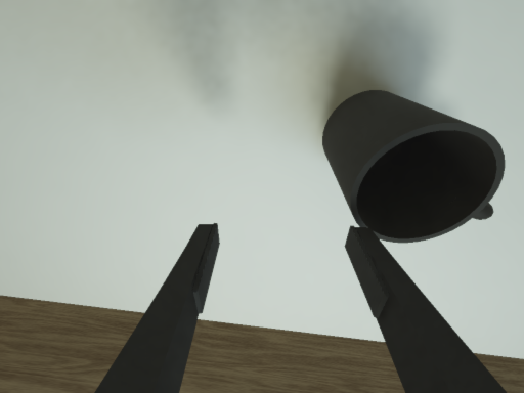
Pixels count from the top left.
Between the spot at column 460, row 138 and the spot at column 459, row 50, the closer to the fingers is the spot at column 460, row 138.
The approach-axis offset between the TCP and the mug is 5.5 cm.
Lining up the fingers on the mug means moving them 9.3 cm right and 1.0 cm up.
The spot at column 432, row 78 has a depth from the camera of 15.3 cm.
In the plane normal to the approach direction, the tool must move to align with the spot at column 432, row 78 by 10.3 cm right and 6.5 cm up.
